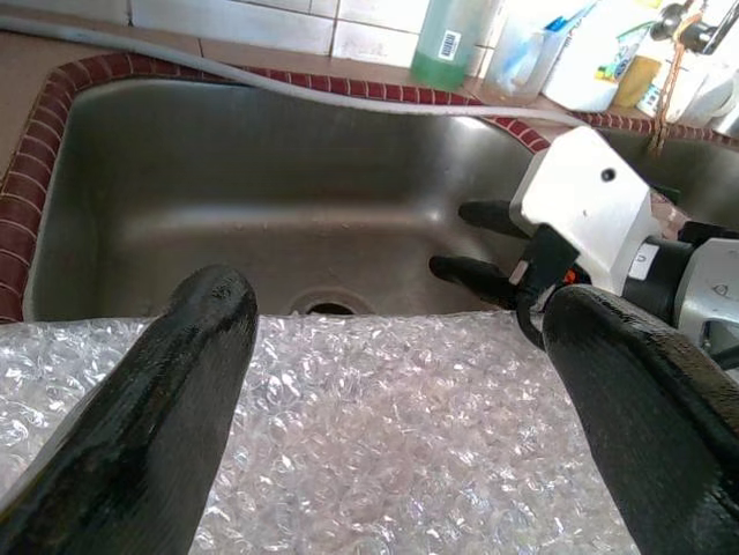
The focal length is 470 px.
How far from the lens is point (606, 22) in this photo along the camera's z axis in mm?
510

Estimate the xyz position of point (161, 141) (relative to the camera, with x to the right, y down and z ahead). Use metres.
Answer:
(-0.179, -0.114, 0.393)

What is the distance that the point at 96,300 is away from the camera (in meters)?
0.326

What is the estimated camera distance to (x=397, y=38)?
51.1cm

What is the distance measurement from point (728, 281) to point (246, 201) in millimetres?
401

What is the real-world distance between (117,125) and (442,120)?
0.993 feet

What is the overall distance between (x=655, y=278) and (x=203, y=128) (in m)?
0.363

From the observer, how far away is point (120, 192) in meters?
0.379

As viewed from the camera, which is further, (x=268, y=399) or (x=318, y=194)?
(x=318, y=194)

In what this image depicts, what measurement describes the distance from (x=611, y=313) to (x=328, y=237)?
1.443ft

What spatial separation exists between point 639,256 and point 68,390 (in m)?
0.235

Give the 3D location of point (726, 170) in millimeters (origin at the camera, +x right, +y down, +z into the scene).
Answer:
(534, -157, 685)

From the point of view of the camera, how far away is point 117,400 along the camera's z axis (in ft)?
0.194

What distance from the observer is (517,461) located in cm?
13.2

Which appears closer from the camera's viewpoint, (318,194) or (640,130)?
(318,194)

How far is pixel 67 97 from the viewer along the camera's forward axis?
0.306 meters

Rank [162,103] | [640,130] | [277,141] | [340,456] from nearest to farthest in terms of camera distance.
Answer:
1. [340,456]
2. [162,103]
3. [277,141]
4. [640,130]

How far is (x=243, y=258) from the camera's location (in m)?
0.456

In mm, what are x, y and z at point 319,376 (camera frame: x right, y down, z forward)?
(-15, 29, 132)

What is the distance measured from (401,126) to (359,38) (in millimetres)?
115

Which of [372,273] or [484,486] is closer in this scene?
[484,486]

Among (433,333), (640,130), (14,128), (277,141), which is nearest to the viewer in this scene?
(433,333)

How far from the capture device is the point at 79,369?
11.6 cm
